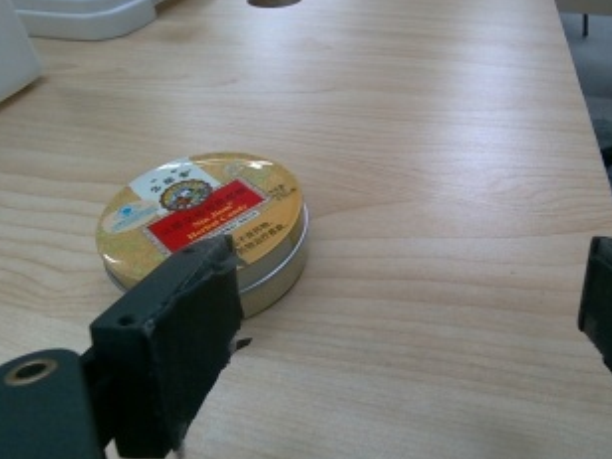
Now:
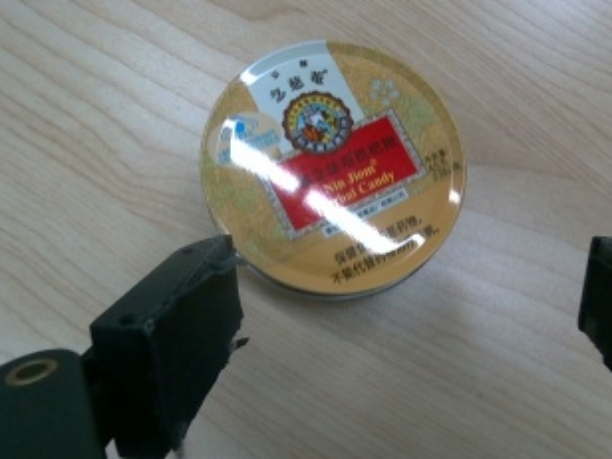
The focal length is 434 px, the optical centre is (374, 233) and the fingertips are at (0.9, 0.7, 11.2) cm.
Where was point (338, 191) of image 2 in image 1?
[205, 224]
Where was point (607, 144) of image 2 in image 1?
[430, 176]
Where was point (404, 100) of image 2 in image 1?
[248, 169]
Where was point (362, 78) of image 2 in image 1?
[216, 167]
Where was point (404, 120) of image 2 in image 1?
[249, 178]
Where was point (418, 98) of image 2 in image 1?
[258, 166]
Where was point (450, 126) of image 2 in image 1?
[283, 172]
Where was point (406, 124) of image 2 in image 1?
[251, 179]
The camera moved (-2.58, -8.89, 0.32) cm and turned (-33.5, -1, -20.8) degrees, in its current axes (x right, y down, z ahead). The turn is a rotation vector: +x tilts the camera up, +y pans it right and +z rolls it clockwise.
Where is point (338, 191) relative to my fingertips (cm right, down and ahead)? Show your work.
Same point in image 1: (205, 224)
Lens distortion: small
Without the rotation = (205, 224) rotated by (33.5, 1, 20.8) degrees = (242, -143)
Parallax in y = -143 - 191 = -334 px
Pixels from centre = -143 - 233 = -376 px
Depth = (focal length * move down - pixels from centre * move ahead) / parallax = (434 * (-8.89) - (-376) * 0.32) / (-334) = (-3858.26 - (-120.32)) / (-334) = -3737.94 / (-334) = 11.2 cm
Right of the camera = (x - centre x) * depth / focal length = (338 - 374) * 11.2 / 434 = -0.9 cm
Down from the camera = (y - centre y) * depth / focal length = (191 - 233) * 11.2 / 434 = -1.1 cm
From the fingertips = (right, down, depth) - fingertips = (-0.9, -1.1, 11.2) - (0.9, 0.7, 11.2) = (-1.8, -1.8, 0.0) cm
Between the fingers? maybe
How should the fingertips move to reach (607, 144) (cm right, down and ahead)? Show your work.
Same point in image 1: (430, 176)
Lens distortion: small
Without the rotation = (430, 176) rotated by (33.5, 1, 20.8) degrees = (532, -100)
Parallax in y = -100 - 144 = -244 px
Pixels from centre = -100 - 233 = -333 px
Depth = (focal length * move down - pixels from centre * move ahead) / parallax = (434 * (-8.89) - (-333) * 0.32) / (-244) = (-3858.26 - (-106.56)) / (-244) = -3751.7 / (-244) = 15.4 cm
Right of the camera = (x - centre x) * depth / focal length = (607 - 374) * 15.4 / 434 = 8.3 cm
Down from the camera = (y - centre y) * depth / focal length = (144 - 233) * 15.4 / 434 = -3.2 cm
From the fingertips = (right, down, depth) - fingertips = (8.3, -3.2, 15.4) - (0.9, 0.7, 11.2) = (7.4, -3.9, 4.2) cm
Between the fingers? no
